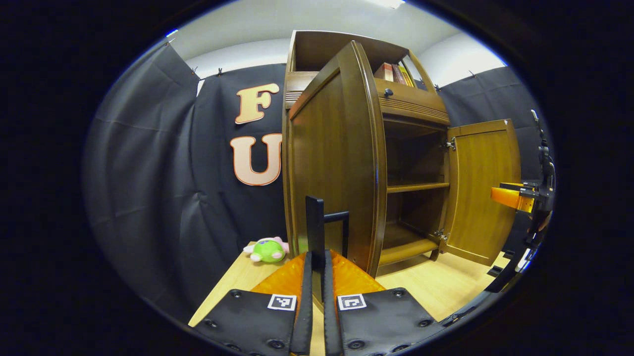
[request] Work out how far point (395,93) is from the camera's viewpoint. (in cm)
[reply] 36.9 centimetres
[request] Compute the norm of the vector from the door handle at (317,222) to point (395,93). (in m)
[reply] 0.486 metres
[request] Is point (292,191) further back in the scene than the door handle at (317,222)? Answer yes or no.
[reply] Yes
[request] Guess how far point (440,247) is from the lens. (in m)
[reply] 0.450 metres
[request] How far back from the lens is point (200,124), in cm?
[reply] 70.9 centimetres
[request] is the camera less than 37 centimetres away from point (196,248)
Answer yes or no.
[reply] No
